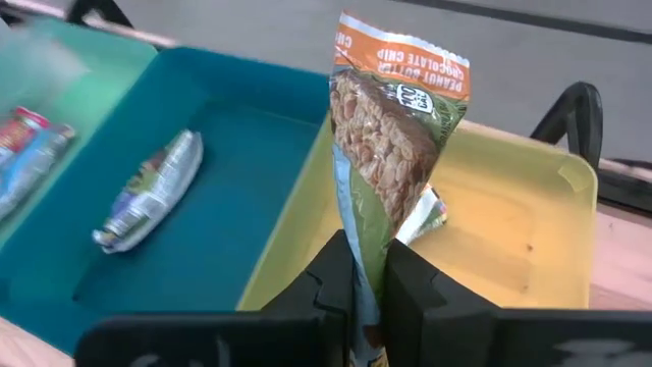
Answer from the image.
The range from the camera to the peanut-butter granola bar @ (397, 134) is 8.1 cm.
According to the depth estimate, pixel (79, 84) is 40.7 cm from the camera.
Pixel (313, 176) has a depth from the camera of 25.1 cm.
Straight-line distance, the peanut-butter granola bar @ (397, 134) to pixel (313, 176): 17.2 cm.
